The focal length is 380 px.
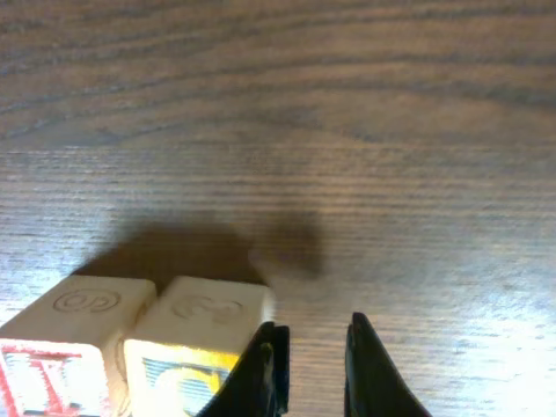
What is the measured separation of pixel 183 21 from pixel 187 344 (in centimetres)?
7.8

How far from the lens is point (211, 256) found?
114 mm

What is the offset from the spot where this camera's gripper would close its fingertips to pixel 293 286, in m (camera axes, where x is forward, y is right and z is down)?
(0.018, -0.001, -0.010)

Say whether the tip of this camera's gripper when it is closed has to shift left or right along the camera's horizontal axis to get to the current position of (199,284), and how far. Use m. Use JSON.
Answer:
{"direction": "left", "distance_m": 0.029}

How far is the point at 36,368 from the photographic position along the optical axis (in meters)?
0.097

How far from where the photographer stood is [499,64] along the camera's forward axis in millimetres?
85

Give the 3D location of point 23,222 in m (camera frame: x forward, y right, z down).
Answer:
(0.120, -0.078, 0.004)

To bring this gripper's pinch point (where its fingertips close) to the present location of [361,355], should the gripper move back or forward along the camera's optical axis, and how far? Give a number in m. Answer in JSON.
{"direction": "back", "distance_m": 0.023}

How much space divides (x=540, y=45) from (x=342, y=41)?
0.046 metres

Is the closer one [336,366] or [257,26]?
[257,26]

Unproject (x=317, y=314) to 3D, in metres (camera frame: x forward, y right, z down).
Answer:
(0.116, 0.012, 0.033)

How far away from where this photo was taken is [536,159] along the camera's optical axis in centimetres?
9.0

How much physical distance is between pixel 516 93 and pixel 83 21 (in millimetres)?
107

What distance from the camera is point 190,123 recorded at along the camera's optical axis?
0.101 metres

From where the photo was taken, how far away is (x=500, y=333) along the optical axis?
0.108 metres

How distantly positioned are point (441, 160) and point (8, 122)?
4.65 inches

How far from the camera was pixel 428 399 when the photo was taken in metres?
0.121

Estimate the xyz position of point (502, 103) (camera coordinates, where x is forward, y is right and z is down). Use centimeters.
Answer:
(8.7, 5.4, -2.5)

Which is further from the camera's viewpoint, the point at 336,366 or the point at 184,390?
the point at 336,366

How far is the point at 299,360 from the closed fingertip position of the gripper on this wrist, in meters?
0.032

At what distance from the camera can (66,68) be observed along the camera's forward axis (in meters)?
0.101

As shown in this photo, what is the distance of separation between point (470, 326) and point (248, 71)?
9.7 centimetres

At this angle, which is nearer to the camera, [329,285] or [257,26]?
[257,26]

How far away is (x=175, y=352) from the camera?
92mm

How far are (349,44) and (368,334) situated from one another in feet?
0.219
